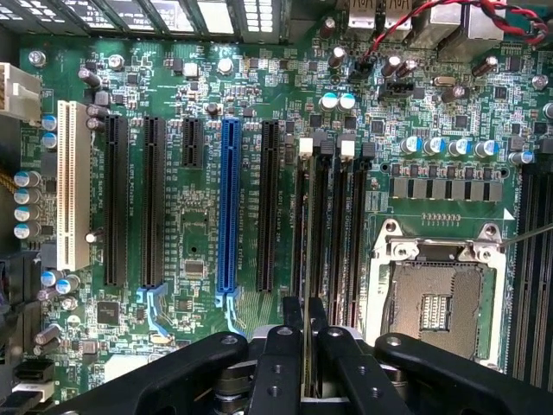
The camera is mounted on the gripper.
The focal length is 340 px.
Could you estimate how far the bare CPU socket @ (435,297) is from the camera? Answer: roughly 18.8 cm
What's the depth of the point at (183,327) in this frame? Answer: roughly 19.0 cm
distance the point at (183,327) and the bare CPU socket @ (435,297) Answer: roughly 14.2 cm
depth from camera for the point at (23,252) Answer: roughly 18.2 cm
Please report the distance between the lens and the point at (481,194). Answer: roughly 18.1 cm
